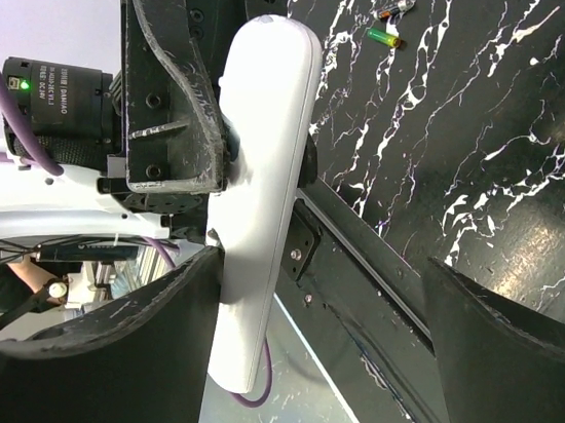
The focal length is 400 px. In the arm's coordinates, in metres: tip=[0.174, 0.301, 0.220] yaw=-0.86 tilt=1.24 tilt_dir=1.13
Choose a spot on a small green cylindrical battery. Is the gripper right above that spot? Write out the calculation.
Small green cylindrical battery: pixel (391, 40)
Where the gripper would land: (327, 269)
Error right in the image ≈ -0.122 m (measured in the arm's xy plane; from this camera angle, the point appears right of the landing spot)
Error up in the image ≈ 0.234 m
Image right, in the arm's axes = (cos(yaw), sin(yaw)) = (cos(-0.86), sin(-0.86)) = (0.652, -0.758)
Image up, in the arm's axes = (-sin(yaw), cos(yaw)) = (0.758, 0.652)
Move = error right × image right + error up × image up = -0.122 × (0.652, -0.758) + 0.234 × (0.758, 0.652) = (0.098, 0.245) m
Goal = tip + move = (0.174, 0.301) + (0.098, 0.245) = (0.272, 0.546) m
Length of the move = √(0.098² + 0.245²) = 0.264 m
Lined up (within 0.02 m)? 0.264 ≥ 0.02, so no
